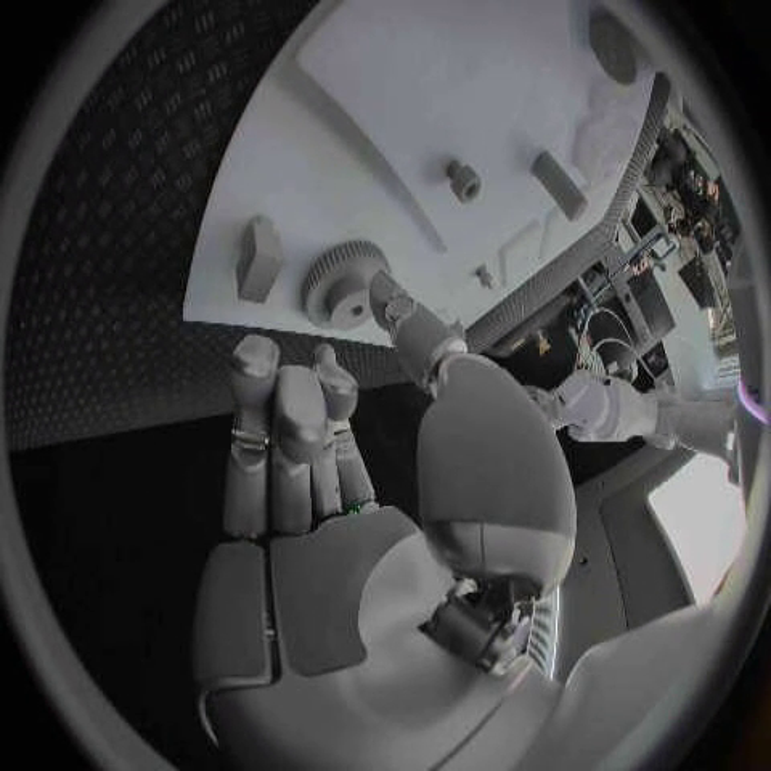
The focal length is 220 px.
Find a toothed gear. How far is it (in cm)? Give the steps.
Position in the image: (336, 289)
Edges: (325, 327), (362, 241)
Size in pixels = √((362 - 325)² + (327 - 241)²) = 94 px
Physical size ≈ 5.4 cm
Depth = focal length · physical size / size in pixels = 220 · 5.4 / 94 = 12.6 cm
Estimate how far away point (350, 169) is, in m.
0.077
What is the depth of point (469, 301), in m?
0.272
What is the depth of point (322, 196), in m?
0.082
